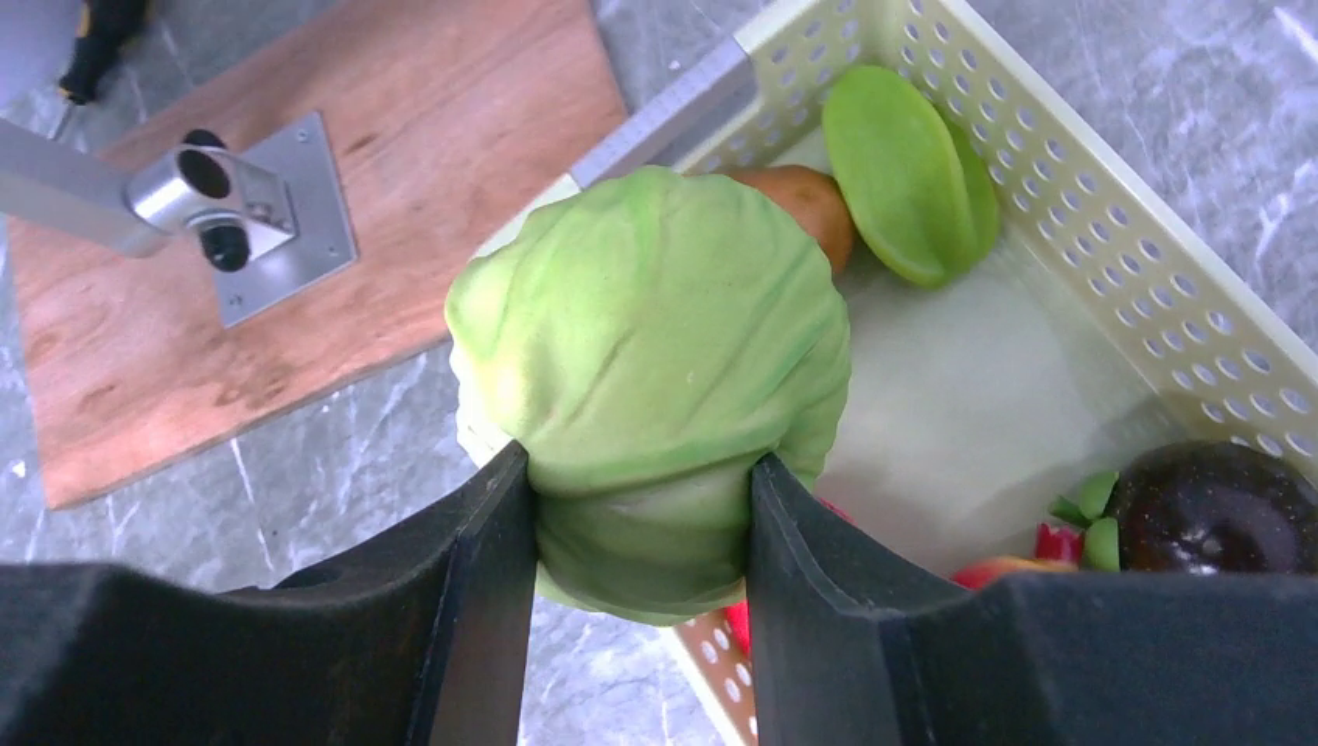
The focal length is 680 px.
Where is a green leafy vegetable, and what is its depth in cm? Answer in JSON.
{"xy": [647, 322], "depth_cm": 11.8}
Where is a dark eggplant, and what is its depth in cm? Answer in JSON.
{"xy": [1209, 505], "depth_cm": 21.1}
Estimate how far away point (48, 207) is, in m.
0.311
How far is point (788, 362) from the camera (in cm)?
12.7
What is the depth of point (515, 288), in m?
0.124
